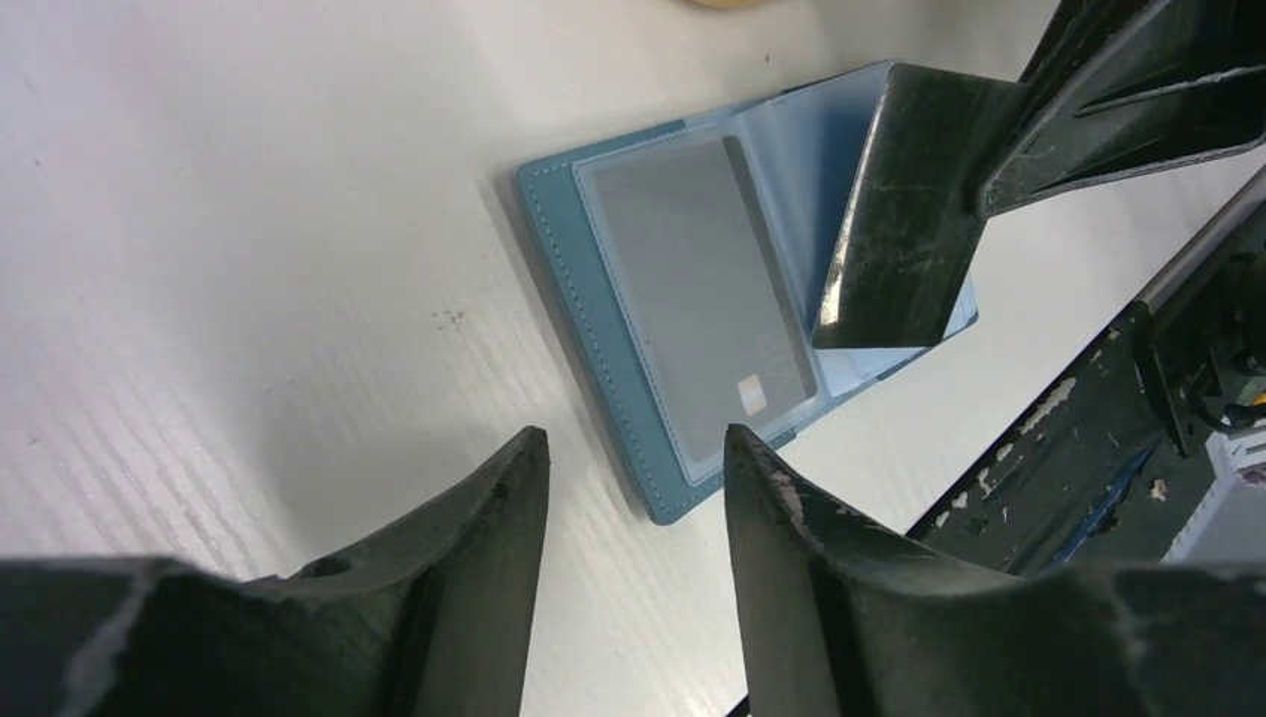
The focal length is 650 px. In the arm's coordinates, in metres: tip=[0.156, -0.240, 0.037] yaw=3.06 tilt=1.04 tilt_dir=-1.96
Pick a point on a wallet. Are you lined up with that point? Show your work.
Wallet: pixel (683, 212)
Spot straight below the gripper: (584, 438)
Offset right in the picture: about 0.027 m
Offset up in the picture: about 0.063 m
Picture right, in the arm's axes = (cos(yaw), sin(yaw)) = (cos(3.06), sin(3.06)) = (-0.997, 0.082)
Picture up, in the arm's axes = (-sin(yaw), cos(yaw)) = (-0.082, -0.997)
Move = offset right * picture right + offset up * picture up = 0.027 * (-0.997, 0.082) + 0.063 * (-0.082, -0.997) = (-0.032, -0.061) m
Goal = tip + move = (0.156, -0.240) + (-0.032, -0.061) = (0.124, -0.301) m
Distance to move = sqrt((-0.032)^2 + (-0.061)^2) = 0.069 m
Lined up (within 0.02 m)? 0.069 >= 0.02, so no
